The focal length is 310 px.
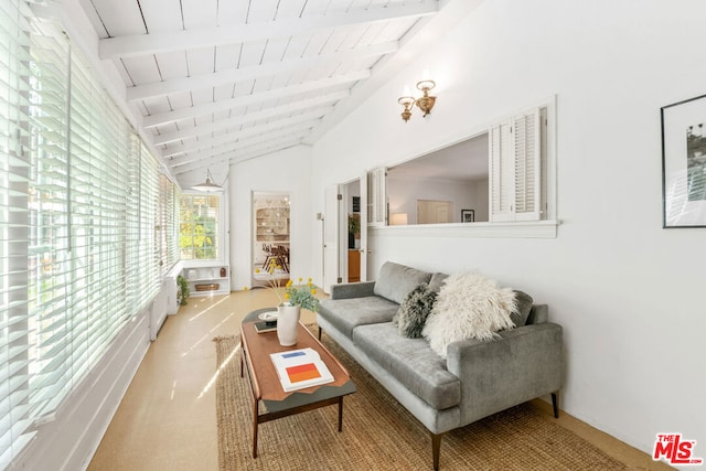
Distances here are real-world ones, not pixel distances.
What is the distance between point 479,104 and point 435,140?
0.59 metres

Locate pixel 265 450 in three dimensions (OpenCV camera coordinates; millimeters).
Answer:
(-489, 1198, 1747)

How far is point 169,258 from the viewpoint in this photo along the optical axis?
488 cm

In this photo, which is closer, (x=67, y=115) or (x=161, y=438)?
(x=67, y=115)

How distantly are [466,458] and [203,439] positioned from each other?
1499 mm

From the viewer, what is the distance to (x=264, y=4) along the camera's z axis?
2021 mm

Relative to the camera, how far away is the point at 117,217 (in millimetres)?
2270

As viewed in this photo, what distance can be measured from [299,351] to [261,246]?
297 inches

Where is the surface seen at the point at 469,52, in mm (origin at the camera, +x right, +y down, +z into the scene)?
(1023, -1609, 2756)

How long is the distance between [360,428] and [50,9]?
2535 millimetres

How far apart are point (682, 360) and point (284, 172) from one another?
619cm

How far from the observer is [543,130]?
2172 mm

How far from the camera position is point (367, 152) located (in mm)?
4453

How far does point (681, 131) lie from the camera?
5.08ft

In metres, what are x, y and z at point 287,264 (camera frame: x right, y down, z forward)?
(-1.84, 0.81, 8.80)

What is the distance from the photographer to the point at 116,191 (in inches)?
89.6

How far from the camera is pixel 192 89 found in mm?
2451

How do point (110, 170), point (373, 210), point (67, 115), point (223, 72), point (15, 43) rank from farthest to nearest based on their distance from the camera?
point (373, 210) → point (223, 72) → point (110, 170) → point (67, 115) → point (15, 43)

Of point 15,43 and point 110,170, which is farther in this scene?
point 110,170

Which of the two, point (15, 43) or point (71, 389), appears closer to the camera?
point (15, 43)

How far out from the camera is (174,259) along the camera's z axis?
5.43 meters

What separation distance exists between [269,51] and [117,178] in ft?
4.97

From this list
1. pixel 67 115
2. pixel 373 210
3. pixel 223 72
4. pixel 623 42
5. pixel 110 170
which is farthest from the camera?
pixel 373 210
